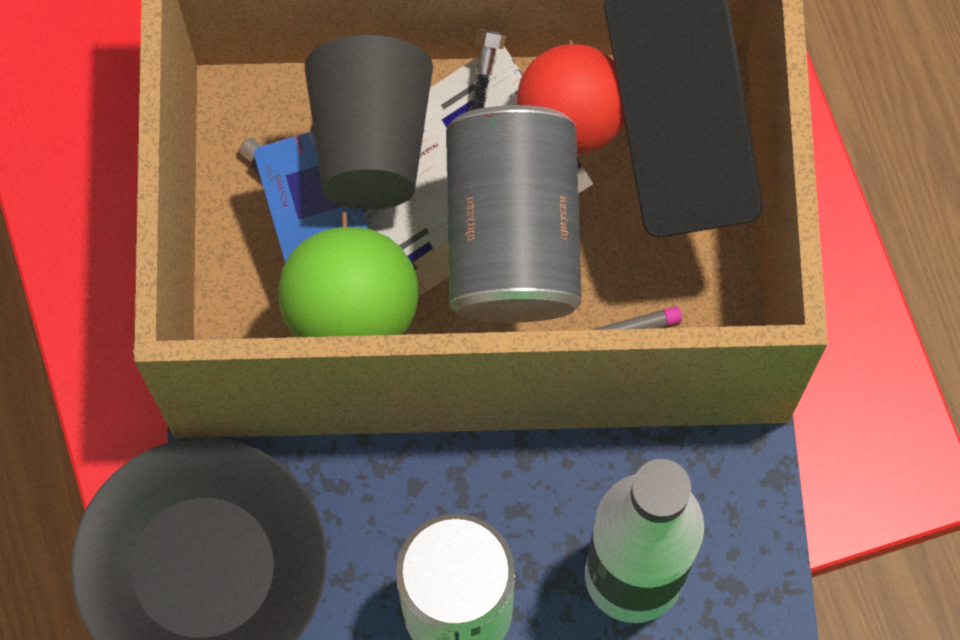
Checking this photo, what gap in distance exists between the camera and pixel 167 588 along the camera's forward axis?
138.9cm

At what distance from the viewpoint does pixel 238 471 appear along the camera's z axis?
55.14 inches

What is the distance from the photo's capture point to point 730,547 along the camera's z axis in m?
1.400

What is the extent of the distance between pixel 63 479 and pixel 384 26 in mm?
773

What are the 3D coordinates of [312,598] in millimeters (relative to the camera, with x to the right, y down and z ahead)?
(-100, 166, 1371)

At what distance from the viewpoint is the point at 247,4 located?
1406 mm

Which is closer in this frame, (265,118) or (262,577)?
(262,577)

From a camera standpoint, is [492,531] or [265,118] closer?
[492,531]

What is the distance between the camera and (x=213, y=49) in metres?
1.469

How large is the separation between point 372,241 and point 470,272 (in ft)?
0.256

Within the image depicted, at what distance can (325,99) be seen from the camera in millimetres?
1332

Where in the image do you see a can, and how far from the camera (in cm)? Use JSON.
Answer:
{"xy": [513, 214], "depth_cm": 126.0}

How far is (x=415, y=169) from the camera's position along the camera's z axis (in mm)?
1333

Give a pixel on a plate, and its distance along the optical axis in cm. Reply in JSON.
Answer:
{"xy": [199, 547], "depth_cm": 139.7}

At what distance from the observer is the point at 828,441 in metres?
1.420

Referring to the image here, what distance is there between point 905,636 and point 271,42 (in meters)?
0.884

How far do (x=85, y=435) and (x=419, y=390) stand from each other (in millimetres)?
231

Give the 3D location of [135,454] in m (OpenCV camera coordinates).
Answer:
(-0.213, 0.083, 1.418)
